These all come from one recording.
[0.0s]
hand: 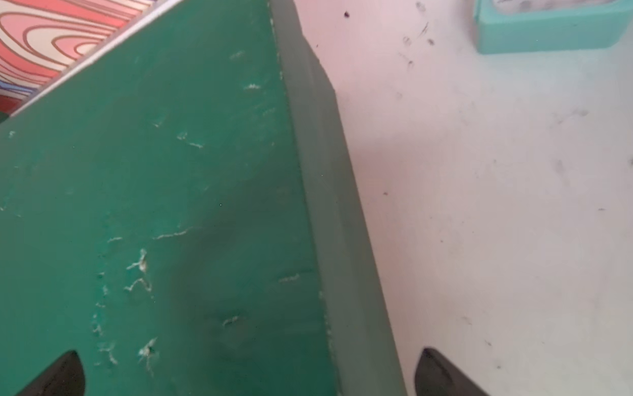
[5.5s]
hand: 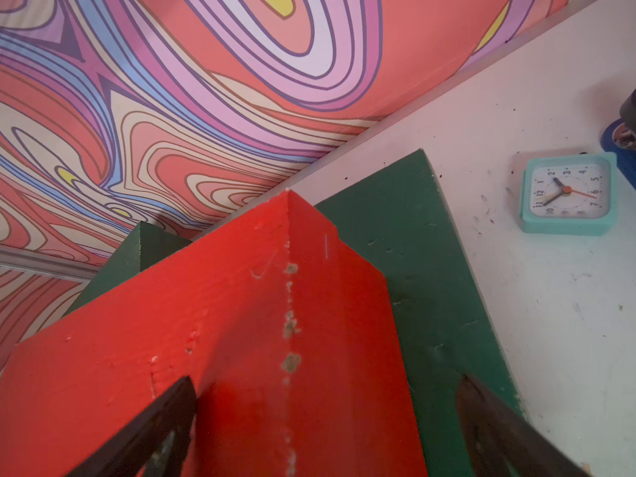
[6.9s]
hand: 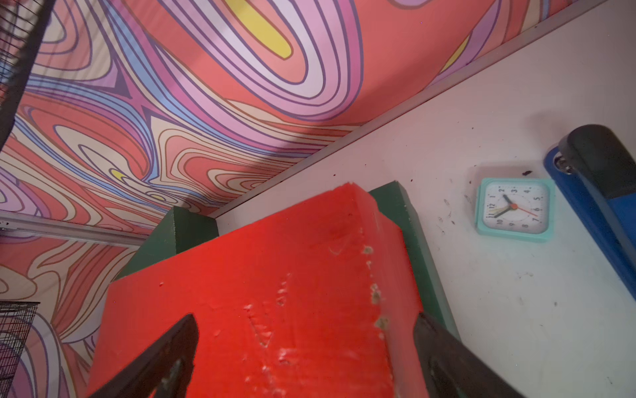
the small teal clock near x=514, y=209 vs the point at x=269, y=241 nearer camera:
the point at x=269, y=241
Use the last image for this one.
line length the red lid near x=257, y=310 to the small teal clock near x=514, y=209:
28.3 cm
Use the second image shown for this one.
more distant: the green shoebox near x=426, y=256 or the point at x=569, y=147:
the point at x=569, y=147
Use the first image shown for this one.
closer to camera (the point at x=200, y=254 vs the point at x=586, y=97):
the point at x=200, y=254
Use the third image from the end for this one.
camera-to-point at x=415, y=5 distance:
23.9 cm
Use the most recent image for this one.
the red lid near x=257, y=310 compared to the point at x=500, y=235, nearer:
the red lid near x=257, y=310
